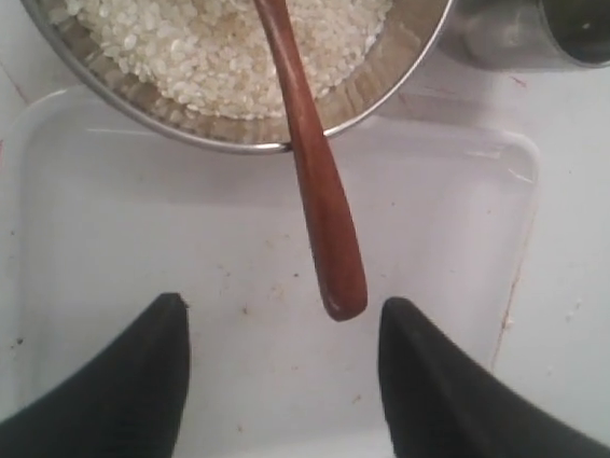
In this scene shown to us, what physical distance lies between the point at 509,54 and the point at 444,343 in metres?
0.160

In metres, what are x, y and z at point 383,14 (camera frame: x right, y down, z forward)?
(0.028, -0.078, 0.194)

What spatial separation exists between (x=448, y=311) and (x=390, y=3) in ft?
0.617

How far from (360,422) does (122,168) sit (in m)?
0.198

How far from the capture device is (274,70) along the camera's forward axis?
0.181m

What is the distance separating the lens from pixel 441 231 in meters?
0.298

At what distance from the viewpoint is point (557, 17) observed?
217mm

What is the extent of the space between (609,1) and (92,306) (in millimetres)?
245

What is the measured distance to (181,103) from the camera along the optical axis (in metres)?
0.167

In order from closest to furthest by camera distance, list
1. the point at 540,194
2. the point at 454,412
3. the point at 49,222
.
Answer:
the point at 454,412
the point at 49,222
the point at 540,194

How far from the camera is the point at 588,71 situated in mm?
317

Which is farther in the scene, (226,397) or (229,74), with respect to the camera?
(226,397)

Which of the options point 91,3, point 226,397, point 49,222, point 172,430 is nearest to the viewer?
point 172,430

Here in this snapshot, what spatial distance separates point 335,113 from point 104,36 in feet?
0.249

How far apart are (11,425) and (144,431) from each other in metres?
0.024

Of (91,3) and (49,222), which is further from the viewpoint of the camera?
(49,222)

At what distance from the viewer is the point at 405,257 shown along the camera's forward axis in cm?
29.2

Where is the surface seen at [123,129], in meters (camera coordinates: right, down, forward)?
(-0.073, -0.040, 0.212)

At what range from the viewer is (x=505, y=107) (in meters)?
0.294

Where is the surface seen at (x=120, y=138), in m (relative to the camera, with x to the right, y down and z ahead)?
(-0.075, -0.037, 0.212)

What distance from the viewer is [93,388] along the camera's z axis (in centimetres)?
8.0

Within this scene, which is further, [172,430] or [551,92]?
[551,92]

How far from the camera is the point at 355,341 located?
293mm
